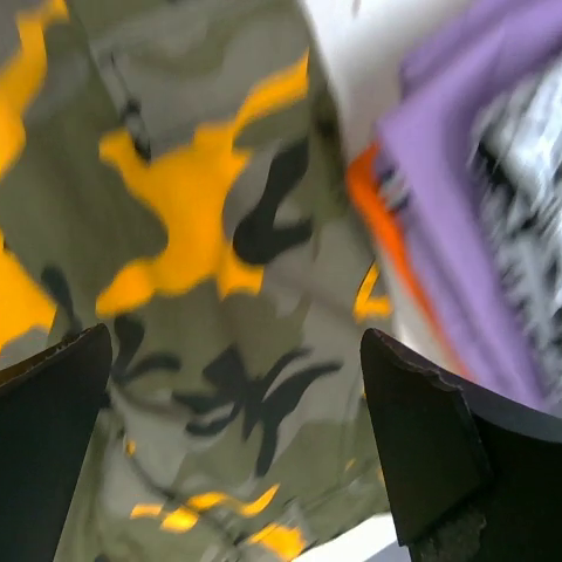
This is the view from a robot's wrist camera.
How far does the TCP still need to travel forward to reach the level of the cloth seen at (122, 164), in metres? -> roughly 0.124 metres
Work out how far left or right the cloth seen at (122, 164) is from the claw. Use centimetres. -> 6.5 centimetres to the left
